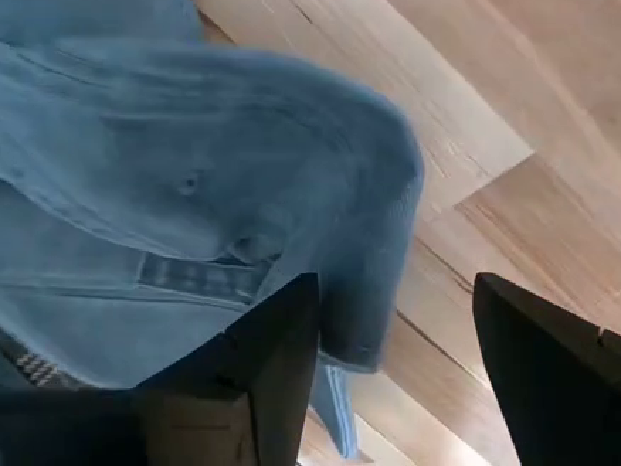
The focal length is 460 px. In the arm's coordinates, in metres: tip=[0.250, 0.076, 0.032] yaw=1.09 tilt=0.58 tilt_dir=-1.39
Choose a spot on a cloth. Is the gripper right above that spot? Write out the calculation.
Cloth: pixel (145, 170)
Spot straight below the gripper: (459, 194)
Error right in the image ≈ -0.090 m
Error up in the image ≈ 0.002 m
Image right, in the arm's axes = (cos(yaw), sin(yaw)) = (cos(1.09), sin(1.09)) = (0.462, 0.887)
Image up, in the arm's axes = (-sin(yaw), cos(yaw)) = (-0.887, 0.462)
Move = error right × image right + error up × image up = -0.090 × (0.462, 0.887) + 0.002 × (-0.887, 0.462) = (-0.043, -0.079) m
New position = tip + move = (0.250, 0.076) + (-0.043, -0.079) = (0.207, -0.003) m
Distance to move = √((-0.043)² + (-0.079)²) = 0.090 m
Lined up (within 0.02 m)? 0.090 ≥ 0.02, so no
